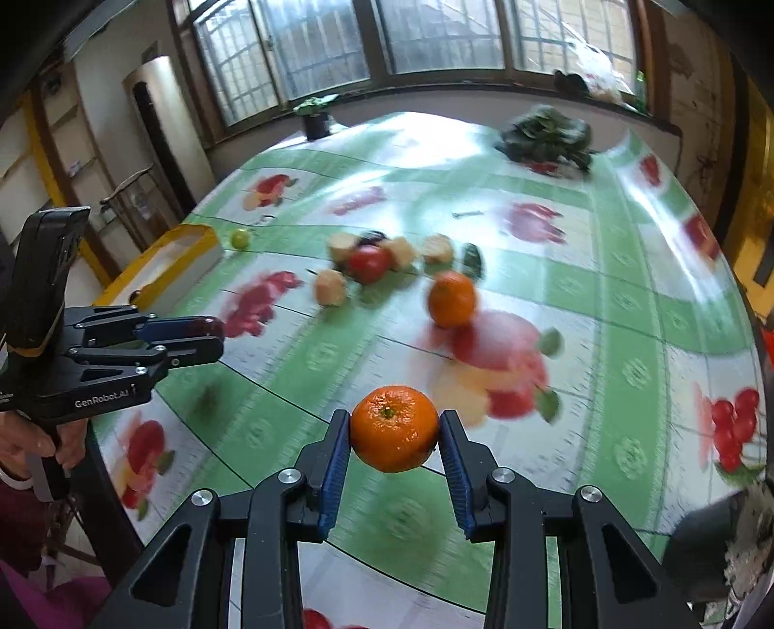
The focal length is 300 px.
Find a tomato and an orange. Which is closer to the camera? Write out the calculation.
Tomato: pixel (369, 262), depth ~ 22.3 cm
Orange: pixel (393, 424), depth ~ 10.5 cm
Depths: 10.5 < 22.3
Closer: orange
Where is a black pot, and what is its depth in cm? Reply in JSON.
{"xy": [315, 123], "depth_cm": 47.9}
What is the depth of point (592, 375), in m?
0.152
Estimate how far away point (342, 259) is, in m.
0.258
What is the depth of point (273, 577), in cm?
4.3
